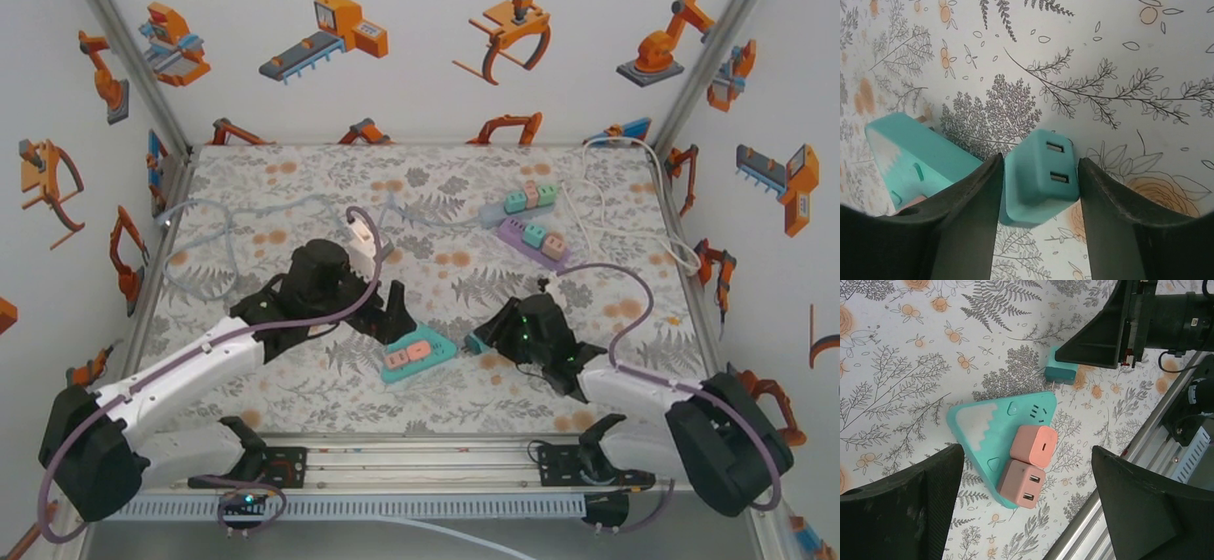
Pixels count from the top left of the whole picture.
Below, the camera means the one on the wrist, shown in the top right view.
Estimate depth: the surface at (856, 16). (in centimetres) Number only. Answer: 32.9
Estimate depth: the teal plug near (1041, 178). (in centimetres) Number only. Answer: 13.1
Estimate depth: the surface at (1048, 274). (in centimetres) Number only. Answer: 20.2
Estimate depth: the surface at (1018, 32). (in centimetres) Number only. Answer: 16.6
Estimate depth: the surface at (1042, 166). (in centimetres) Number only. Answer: 13.4
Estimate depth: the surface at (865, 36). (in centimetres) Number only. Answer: 32.6
